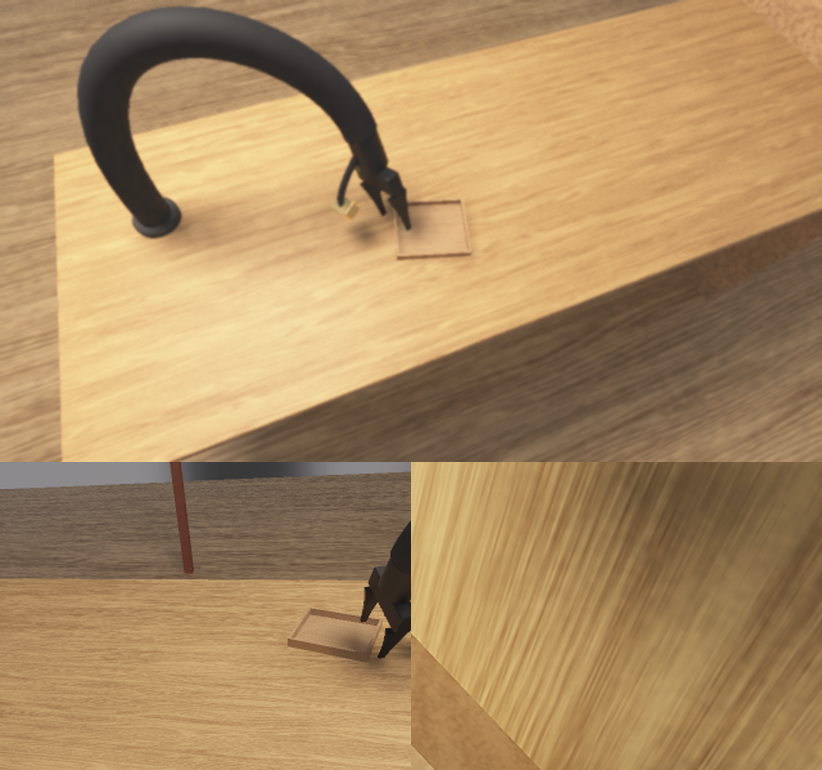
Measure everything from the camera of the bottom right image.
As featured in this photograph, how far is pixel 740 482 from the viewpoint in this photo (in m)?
0.082

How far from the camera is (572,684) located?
4.09 inches

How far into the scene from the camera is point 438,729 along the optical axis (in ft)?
0.344

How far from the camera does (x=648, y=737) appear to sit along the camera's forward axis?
10.0 cm

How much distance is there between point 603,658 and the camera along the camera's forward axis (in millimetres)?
99

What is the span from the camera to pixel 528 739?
0.369 ft

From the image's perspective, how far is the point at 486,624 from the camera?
0.354 ft

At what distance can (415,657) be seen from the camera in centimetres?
11.3
